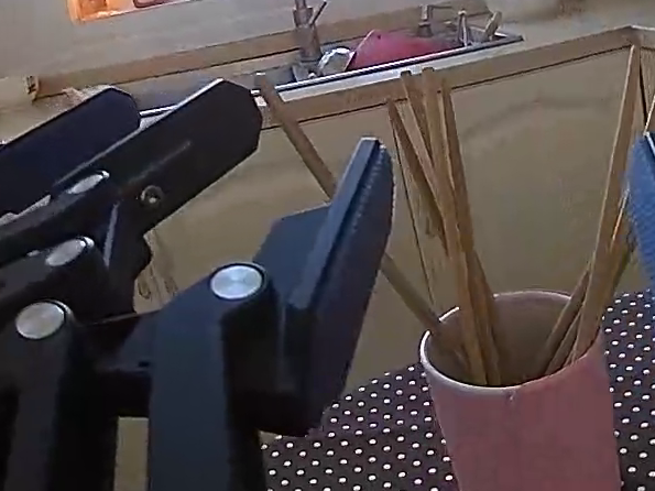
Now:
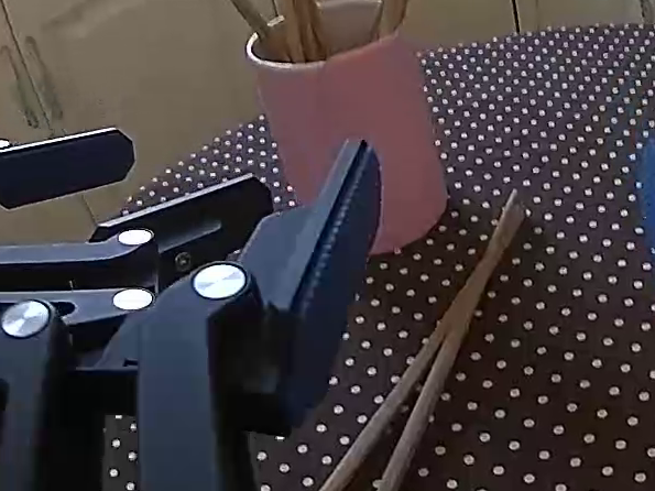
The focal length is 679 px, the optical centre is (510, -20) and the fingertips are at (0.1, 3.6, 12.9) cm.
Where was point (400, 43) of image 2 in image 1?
[592, 362]
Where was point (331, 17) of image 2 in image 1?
[509, 309]
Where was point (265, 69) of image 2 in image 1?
[444, 386]
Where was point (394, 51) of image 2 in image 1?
[587, 372]
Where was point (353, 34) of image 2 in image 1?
[535, 334]
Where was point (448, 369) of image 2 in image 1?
out of view
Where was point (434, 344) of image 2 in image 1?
out of view
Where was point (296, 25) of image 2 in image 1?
[473, 325]
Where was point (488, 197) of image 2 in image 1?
out of view
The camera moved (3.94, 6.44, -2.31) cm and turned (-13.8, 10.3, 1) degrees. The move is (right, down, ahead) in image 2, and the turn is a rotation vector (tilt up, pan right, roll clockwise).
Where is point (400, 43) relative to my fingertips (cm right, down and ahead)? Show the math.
In image 1: (592, 362)
Lens distortion: too large to triangulate
Depth by eye: about 29.8 cm
Right of the camera = (x - centre x) * depth / focal length = (400 - 510) * 29.8 / 679 = -4.8 cm
Down from the camera = (y - centre y) * depth / focal length = (43 - (-20)) * 29.8 / 679 = 2.8 cm
Offset = (right, down, depth) - fingertips = (-4.8, 2.8, 29.8) - (0.1, 3.6, 12.9) = (-4.9, -0.8, 16.9) cm
Would closing now pinch that exact spot? no
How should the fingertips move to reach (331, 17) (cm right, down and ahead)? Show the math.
In image 1: (509, 309)
Lens distortion: too large to triangulate
Depth by eye: about 34.3 cm
Right of the camera: about -9.2 cm
Down from the camera: about 1.9 cm
Offset = (right, down, depth) - fingertips = (-9.2, 1.9, 34.3) - (0.1, 3.6, 12.9) = (-9.3, -1.7, 21.4) cm
Would closing now pinch that exact spot? no
